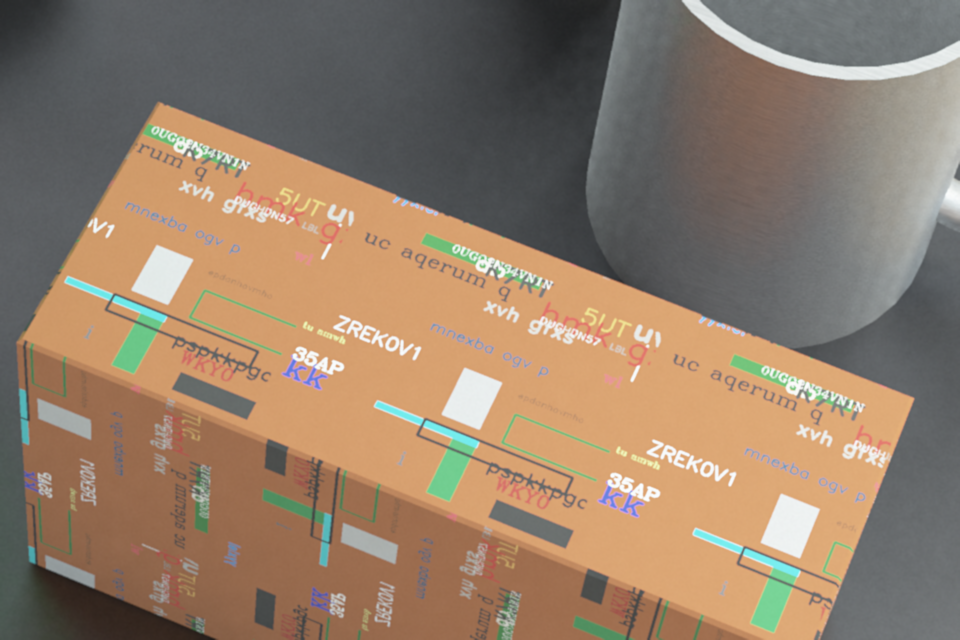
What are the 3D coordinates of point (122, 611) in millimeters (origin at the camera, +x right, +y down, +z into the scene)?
(-74, 60, 675)

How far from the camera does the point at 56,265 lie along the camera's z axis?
71.9cm

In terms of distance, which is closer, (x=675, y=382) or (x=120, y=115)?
(x=675, y=382)

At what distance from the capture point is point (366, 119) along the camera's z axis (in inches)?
29.40

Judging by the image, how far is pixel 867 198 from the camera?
0.677 m

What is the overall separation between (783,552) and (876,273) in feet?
0.418

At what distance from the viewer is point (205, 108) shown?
74.4 centimetres

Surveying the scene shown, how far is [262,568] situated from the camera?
0.640 metres

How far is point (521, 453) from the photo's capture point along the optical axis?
23.70 inches

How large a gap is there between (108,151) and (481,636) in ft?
0.555

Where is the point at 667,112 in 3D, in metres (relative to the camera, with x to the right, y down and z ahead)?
(0.038, -0.043, 0.673)

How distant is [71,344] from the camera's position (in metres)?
0.606

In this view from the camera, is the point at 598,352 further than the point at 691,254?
No

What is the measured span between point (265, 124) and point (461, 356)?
148mm

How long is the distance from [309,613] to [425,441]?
2.46 inches

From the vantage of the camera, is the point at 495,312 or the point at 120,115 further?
the point at 120,115

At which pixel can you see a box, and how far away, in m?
(416,424), 0.603 m

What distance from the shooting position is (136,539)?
651 millimetres
